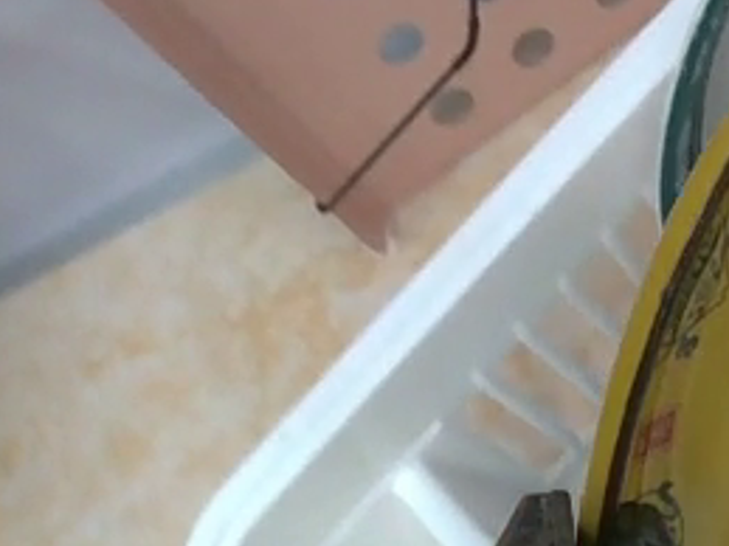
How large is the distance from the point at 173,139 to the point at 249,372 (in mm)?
131

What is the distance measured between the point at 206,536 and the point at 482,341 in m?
0.101

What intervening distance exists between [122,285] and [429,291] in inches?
12.09

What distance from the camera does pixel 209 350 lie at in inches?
23.43

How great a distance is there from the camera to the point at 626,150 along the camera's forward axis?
0.358 metres

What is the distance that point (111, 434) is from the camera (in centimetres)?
60.5

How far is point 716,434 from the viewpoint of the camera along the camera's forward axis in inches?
6.42

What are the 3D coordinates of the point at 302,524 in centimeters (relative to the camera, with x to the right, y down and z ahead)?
(-1.8, 7.8, 38.0)

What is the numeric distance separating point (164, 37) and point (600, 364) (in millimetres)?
188

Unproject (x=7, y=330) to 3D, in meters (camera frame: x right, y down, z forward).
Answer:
(-0.179, 0.032, 0.669)

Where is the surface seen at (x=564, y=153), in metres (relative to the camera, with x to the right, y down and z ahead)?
(0.059, -0.035, 0.357)

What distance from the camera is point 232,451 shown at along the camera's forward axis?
1.857ft

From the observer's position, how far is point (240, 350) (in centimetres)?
58.6

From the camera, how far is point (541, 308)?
0.382 metres

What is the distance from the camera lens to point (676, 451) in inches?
6.14

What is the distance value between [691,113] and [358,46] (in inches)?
8.10

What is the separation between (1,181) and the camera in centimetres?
64.3
